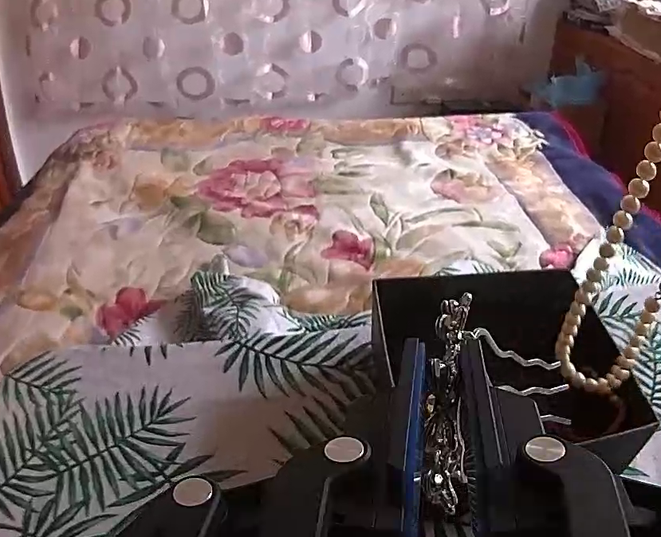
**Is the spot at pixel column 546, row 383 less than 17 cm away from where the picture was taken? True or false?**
False.

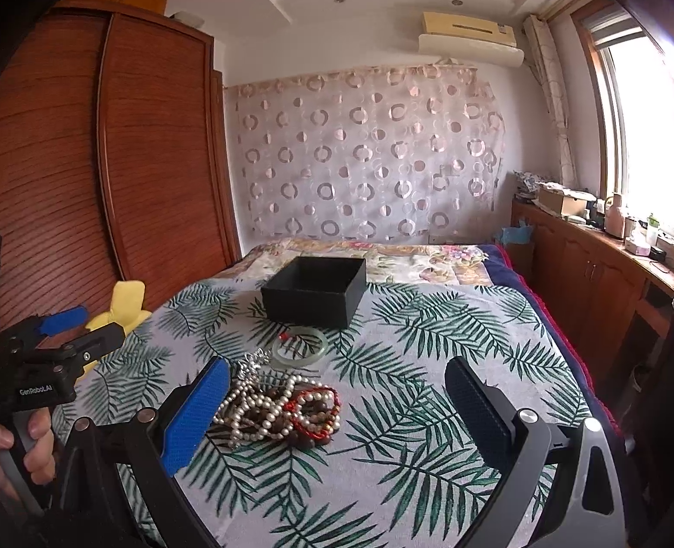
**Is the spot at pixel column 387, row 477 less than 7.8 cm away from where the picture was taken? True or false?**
False.

